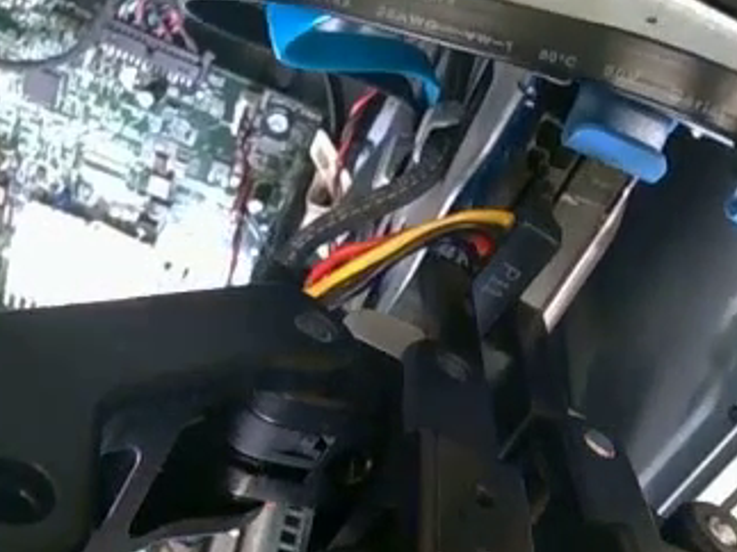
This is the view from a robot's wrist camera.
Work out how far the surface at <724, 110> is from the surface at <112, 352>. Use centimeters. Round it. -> Approx. 8cm.
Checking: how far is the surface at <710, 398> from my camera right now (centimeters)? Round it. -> Approx. 19cm.
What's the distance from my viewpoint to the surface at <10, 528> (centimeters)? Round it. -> Approx. 7cm.
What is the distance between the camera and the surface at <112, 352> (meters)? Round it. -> Approx. 0.09m.
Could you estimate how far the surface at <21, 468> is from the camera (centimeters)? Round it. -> Approx. 7cm.
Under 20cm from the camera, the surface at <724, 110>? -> Yes.
